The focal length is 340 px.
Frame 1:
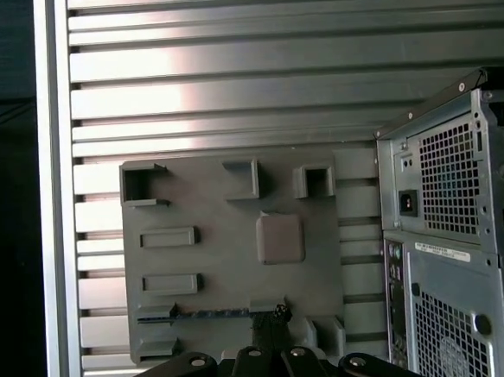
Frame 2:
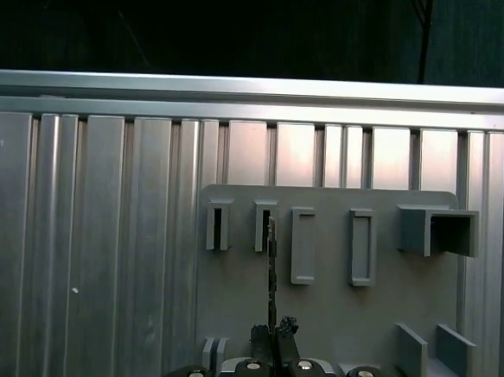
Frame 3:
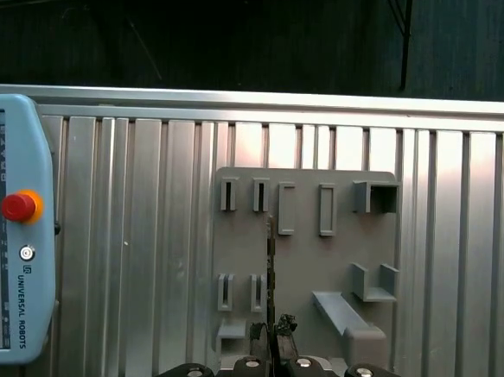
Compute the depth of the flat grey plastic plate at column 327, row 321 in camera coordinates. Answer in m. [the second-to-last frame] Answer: 0.272 metres
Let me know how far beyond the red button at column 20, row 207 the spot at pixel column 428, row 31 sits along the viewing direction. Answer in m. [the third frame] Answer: 0.920 metres
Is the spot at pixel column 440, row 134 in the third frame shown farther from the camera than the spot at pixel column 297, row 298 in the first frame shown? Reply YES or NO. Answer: YES
